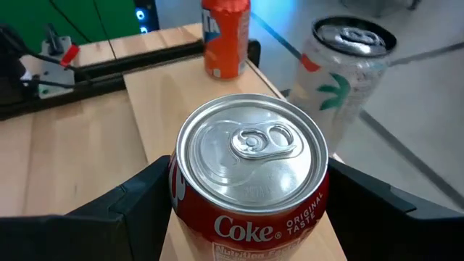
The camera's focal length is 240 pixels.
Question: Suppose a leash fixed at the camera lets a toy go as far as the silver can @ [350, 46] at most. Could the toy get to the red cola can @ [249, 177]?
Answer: Yes.

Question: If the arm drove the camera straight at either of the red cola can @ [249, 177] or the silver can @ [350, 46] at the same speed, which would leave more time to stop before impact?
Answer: The silver can.

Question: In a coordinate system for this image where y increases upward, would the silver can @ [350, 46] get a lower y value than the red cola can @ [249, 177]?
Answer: No.

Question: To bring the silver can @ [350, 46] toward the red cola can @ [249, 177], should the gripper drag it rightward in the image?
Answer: No.

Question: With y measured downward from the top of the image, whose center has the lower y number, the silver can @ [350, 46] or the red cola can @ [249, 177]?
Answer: The silver can.

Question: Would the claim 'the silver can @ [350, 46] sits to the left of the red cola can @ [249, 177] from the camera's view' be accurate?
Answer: No.

